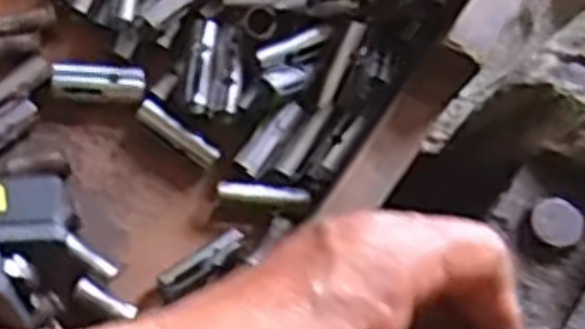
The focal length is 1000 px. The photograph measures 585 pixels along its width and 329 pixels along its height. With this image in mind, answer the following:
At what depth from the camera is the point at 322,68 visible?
41.6 cm

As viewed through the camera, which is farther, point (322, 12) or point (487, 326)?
point (322, 12)

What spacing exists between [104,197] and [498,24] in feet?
0.53

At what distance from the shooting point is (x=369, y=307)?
0.26m

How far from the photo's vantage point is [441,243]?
0.28 m

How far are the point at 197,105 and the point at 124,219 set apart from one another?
0.178 feet

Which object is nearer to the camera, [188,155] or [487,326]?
[487,326]

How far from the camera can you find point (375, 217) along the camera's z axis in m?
0.28

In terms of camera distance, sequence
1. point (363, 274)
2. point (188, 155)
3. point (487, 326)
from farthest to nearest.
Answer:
point (188, 155)
point (487, 326)
point (363, 274)

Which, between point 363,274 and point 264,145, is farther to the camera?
point 264,145

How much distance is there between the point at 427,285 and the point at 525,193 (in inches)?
5.17

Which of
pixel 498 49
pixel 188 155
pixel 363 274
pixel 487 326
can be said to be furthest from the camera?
pixel 498 49

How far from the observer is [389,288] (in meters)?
0.27

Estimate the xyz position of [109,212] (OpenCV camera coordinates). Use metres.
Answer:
(-0.074, 0.019, 0.398)

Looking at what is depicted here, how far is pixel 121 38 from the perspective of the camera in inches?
16.14

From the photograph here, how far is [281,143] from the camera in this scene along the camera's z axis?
0.41 m

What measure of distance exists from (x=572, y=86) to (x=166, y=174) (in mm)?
159

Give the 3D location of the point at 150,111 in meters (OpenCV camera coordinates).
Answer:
(-0.057, -0.022, 0.402)

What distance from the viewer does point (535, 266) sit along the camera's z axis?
1.266ft

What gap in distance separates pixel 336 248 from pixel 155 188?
149 mm

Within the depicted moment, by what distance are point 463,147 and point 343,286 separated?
184 mm

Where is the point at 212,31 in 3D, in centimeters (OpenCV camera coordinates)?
(-3.3, -5.4, 40.9)

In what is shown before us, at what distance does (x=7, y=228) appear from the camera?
26.6 cm
